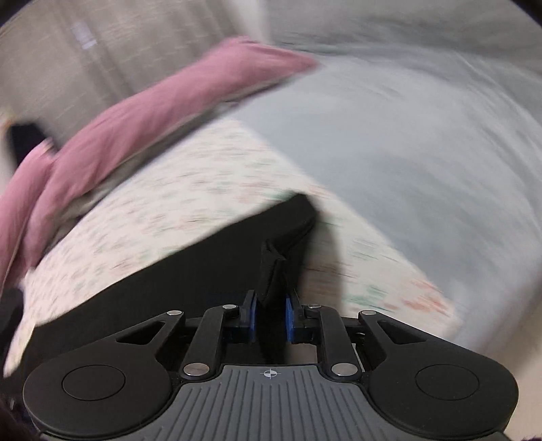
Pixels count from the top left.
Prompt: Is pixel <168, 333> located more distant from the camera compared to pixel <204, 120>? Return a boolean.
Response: False

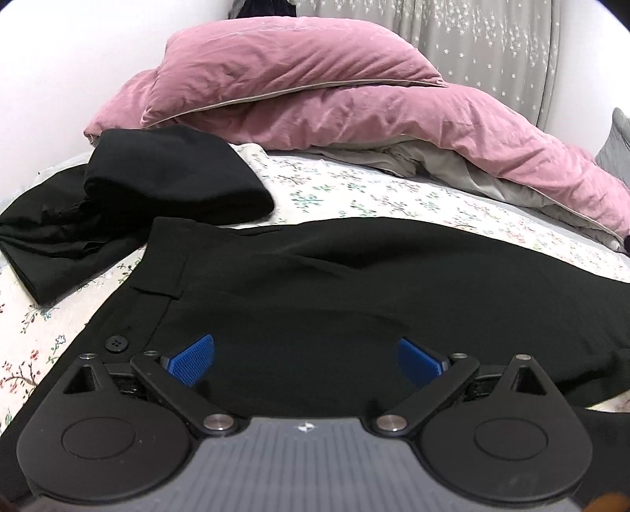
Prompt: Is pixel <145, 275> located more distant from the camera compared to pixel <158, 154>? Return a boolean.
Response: False

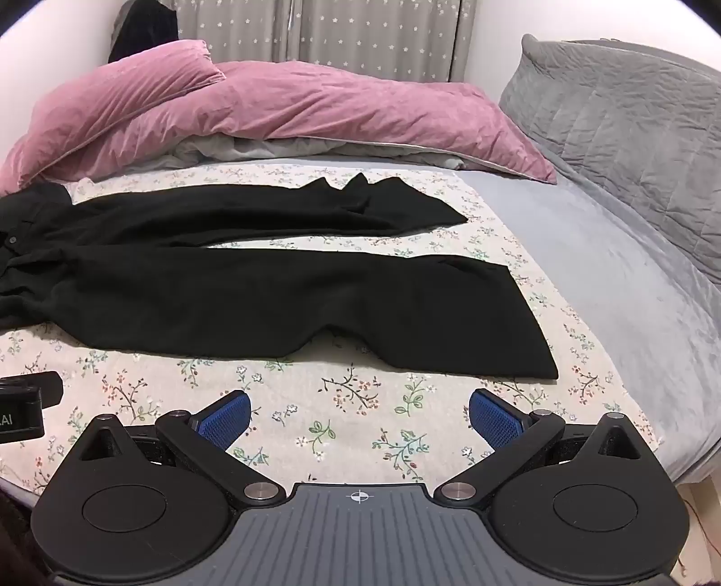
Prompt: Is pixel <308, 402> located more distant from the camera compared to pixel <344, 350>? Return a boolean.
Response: False

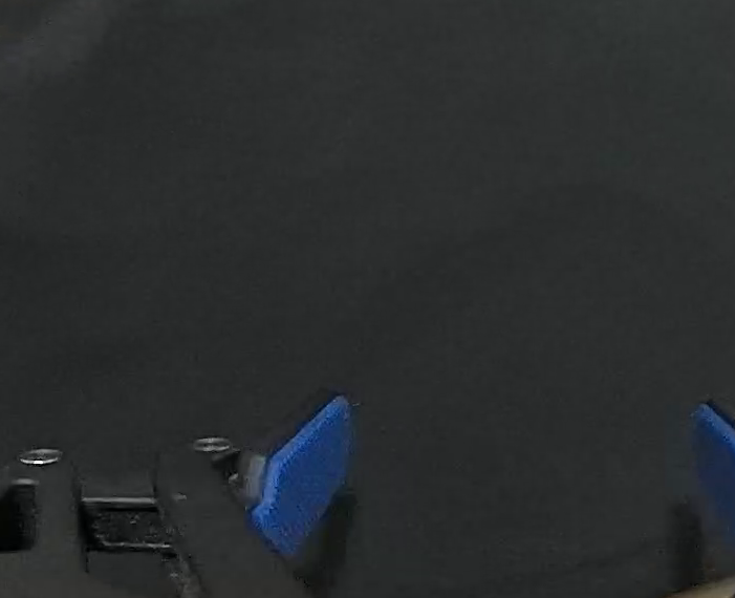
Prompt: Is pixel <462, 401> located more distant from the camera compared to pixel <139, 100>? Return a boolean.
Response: False

